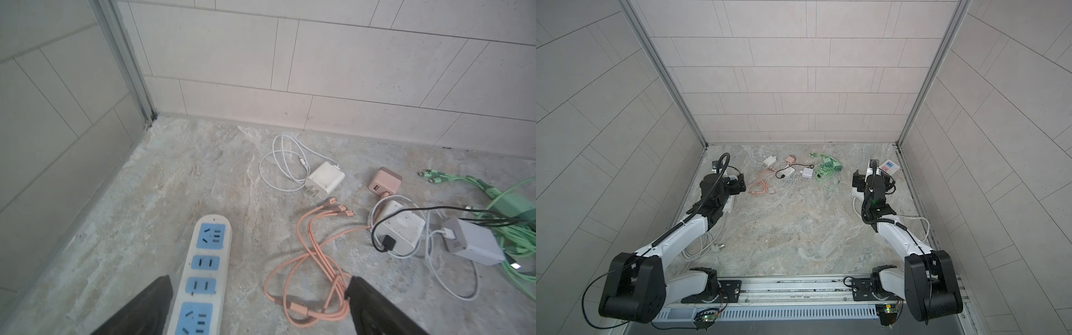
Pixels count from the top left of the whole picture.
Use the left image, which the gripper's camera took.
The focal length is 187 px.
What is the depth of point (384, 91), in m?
0.409
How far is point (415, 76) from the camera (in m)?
0.382
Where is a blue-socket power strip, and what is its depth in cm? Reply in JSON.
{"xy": [207, 269], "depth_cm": 23.0}
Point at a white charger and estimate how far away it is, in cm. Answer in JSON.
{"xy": [324, 179], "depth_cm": 33.3}
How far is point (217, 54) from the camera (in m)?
0.394
